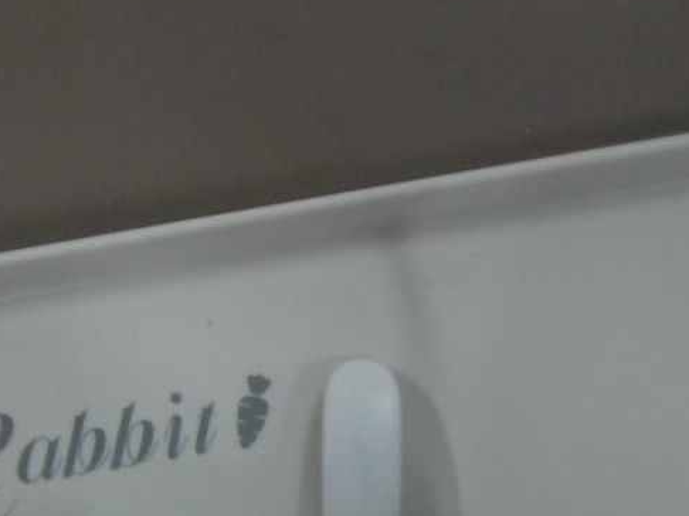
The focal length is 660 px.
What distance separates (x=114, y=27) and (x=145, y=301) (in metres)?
0.065

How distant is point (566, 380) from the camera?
0.508 ft

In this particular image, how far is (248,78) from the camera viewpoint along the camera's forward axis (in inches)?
6.17

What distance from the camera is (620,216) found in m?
0.157

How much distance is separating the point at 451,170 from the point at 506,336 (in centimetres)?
4.1

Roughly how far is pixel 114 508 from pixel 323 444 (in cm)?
5.2

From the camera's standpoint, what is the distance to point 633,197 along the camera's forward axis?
157 millimetres

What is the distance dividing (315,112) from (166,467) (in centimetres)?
9.0

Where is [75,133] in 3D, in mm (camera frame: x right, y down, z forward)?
(-63, -29, 155)

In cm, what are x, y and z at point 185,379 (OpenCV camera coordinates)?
(-3.7, 2.8, 15.2)

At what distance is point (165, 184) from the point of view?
15.5 cm

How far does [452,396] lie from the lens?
154 millimetres

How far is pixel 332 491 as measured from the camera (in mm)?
144

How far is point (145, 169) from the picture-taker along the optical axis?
15.5 centimetres

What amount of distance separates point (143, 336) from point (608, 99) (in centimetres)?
12.3

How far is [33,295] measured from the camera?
15.1 cm

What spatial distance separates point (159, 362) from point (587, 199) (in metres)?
0.107

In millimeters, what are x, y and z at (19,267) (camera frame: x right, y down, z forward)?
(-72, 2, 146)
